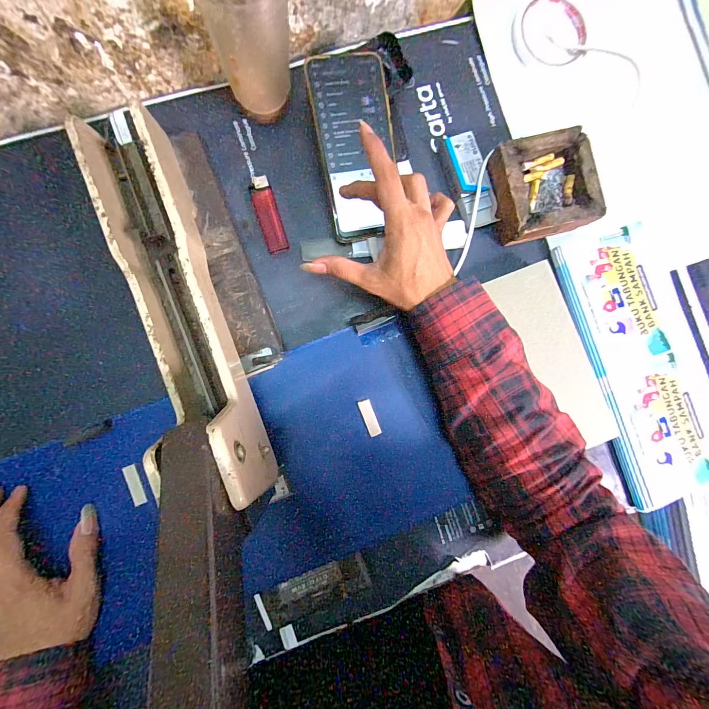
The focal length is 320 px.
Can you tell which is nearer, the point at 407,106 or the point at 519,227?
the point at 519,227

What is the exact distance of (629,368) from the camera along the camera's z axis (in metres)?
0.358

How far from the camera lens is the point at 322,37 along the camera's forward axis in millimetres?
363

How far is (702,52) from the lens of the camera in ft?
1.312

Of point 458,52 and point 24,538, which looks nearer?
point 24,538

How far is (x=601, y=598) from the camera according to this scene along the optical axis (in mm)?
216

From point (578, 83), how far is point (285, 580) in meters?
0.639

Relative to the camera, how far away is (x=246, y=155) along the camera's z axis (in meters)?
0.354

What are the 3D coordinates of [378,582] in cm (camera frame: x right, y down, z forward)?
(2.5, 24.5, 34.6)

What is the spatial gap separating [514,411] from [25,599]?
43.3 centimetres

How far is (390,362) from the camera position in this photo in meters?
0.333

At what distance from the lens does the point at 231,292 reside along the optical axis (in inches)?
12.69

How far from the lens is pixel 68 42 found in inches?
11.66

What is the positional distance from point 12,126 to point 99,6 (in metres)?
0.173

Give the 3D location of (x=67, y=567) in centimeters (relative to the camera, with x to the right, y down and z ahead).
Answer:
(-25.1, 18.6, 28.2)

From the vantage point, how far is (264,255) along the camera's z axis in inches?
13.79

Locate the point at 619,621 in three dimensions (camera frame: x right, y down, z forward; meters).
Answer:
(0.165, 0.166, 0.200)

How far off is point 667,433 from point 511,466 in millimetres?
228

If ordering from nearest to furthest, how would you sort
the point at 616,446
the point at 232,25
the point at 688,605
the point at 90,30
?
the point at 688,605 < the point at 232,25 < the point at 90,30 < the point at 616,446

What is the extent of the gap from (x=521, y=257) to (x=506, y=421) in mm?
201

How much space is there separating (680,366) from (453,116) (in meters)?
0.385

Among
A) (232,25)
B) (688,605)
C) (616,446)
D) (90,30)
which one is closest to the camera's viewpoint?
(688,605)

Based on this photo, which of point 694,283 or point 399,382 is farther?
point 694,283
